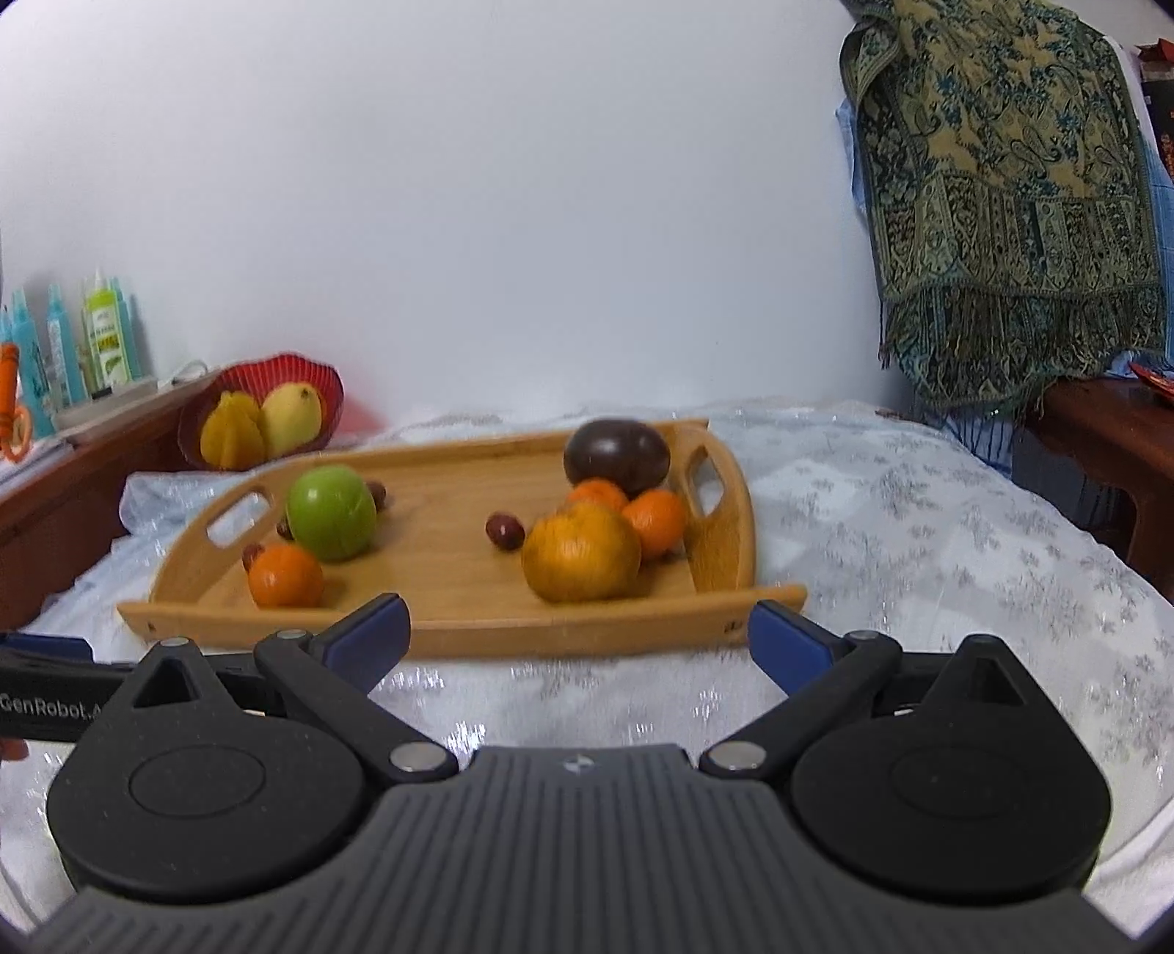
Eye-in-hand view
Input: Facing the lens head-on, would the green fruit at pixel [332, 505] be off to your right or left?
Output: right
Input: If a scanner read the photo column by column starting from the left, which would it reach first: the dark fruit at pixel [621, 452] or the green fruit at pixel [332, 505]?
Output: the green fruit
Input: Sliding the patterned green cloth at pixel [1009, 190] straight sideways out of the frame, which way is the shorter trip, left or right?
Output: right
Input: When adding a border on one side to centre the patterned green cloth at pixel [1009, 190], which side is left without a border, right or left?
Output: left
